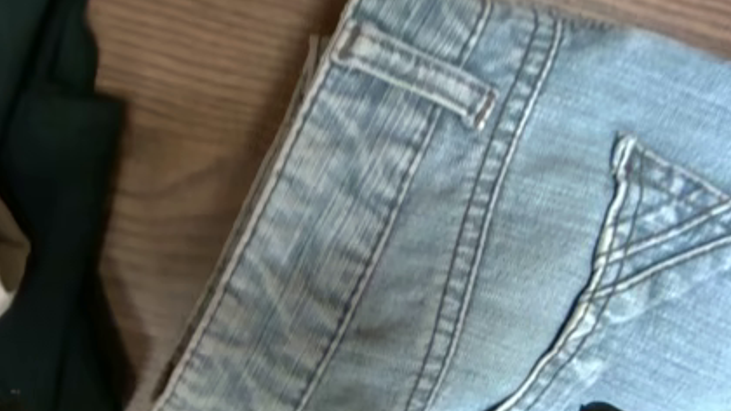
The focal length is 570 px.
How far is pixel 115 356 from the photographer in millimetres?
225

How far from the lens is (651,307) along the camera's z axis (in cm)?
22.1

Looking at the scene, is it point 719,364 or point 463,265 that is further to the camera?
point 719,364

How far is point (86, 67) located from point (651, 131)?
0.206 m

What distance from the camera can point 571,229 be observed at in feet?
0.692

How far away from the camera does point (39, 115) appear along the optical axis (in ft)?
0.615

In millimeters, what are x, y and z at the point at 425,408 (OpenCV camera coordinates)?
(21, 73, 204)

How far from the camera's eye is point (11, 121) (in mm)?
184

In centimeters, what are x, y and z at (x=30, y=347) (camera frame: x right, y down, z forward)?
(-12.3, 5.2, 19.3)

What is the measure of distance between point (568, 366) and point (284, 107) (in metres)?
0.143

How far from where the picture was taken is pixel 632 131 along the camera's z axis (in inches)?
8.39

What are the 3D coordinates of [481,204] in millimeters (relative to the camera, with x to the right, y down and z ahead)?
(40, 0, 204)

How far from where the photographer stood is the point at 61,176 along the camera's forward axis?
19.2 cm

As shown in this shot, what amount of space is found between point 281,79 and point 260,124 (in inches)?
0.73

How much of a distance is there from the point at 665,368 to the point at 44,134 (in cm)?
24.6

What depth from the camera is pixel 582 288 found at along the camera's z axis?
21.3cm

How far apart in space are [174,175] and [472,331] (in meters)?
0.126

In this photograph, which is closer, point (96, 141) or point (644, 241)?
point (96, 141)

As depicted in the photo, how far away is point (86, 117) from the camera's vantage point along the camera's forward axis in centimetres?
19.4

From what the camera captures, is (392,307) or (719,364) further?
(719,364)

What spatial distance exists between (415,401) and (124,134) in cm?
14.8
